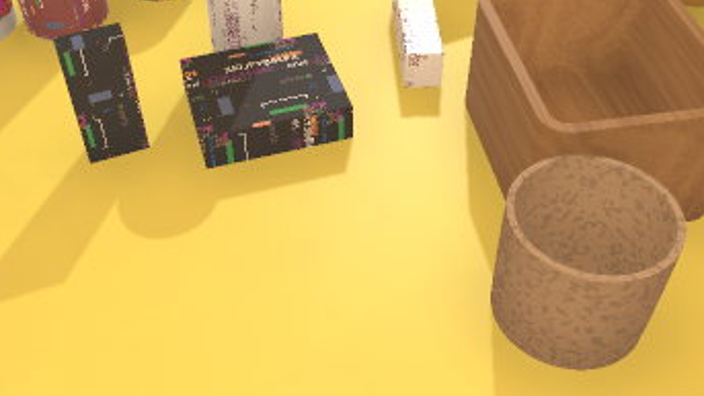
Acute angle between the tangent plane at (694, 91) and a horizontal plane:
90 degrees
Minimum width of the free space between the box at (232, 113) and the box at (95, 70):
33mm
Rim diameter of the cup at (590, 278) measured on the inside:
74mm
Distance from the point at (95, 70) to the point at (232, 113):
90mm
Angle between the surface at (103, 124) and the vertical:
0 degrees
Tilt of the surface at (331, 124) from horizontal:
90 degrees
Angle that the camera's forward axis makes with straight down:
43 degrees
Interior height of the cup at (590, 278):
66mm
